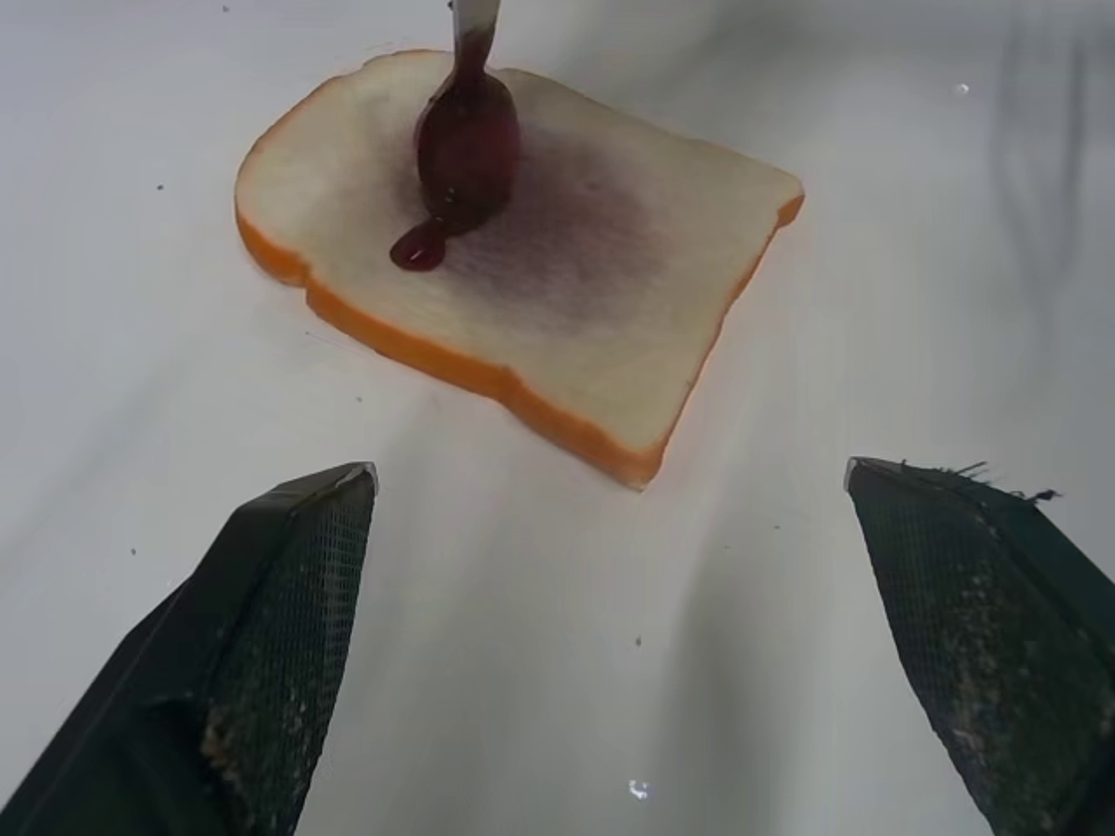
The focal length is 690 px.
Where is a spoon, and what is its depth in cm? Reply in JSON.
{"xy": [467, 131], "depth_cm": 15.9}
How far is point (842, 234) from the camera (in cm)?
19.8
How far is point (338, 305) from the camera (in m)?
0.164
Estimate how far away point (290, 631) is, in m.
0.072
